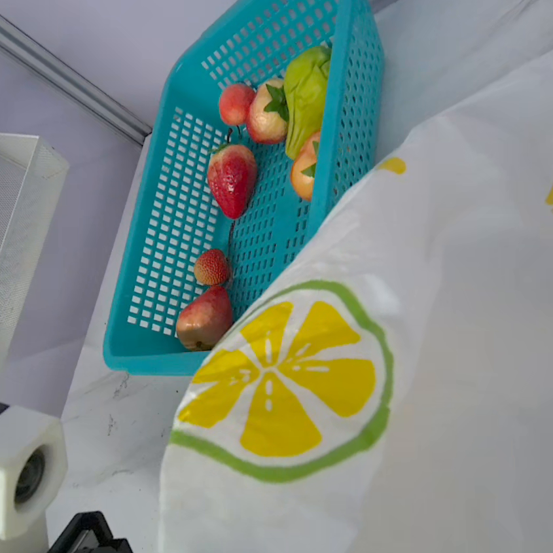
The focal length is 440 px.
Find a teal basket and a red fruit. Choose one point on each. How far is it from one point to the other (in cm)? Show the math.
Teal basket: pixel (306, 7), depth ≈ 41.1 cm
Red fruit: pixel (206, 318), depth ≈ 44.6 cm
Gap across the image ≈ 28.6 cm
Depth gap = 44.6 - 41.1 = 3.5 cm
Distance = √(gap across the image² + depth gap²) = √(28.6² + 3.5²) = 28.8 cm
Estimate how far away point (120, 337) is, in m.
0.465
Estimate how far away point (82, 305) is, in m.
0.796
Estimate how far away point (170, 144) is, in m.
0.513
